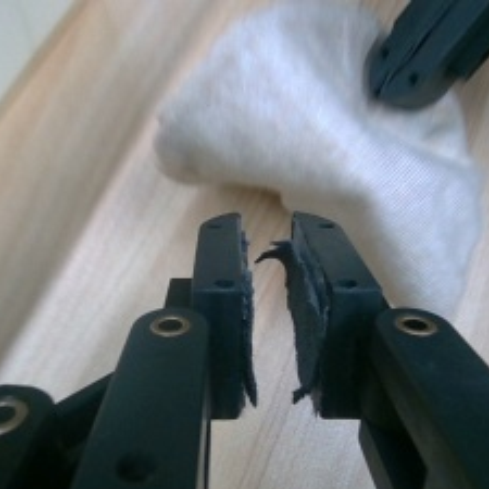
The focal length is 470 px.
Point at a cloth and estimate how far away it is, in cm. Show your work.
Position in the image: (272, 122)
Endpoints: (207, 58), (479, 214)
Size in the image = sqrt((479 - 207)^2 + (214 - 58)^2) = 314 px
True size ≈ 8.6 cm
Distance = focal length * true size / size in the image = 470 * 8.6 / 314 = 12.9 cm
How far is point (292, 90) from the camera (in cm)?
11.5
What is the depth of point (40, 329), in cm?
13.1
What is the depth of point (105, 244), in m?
0.141
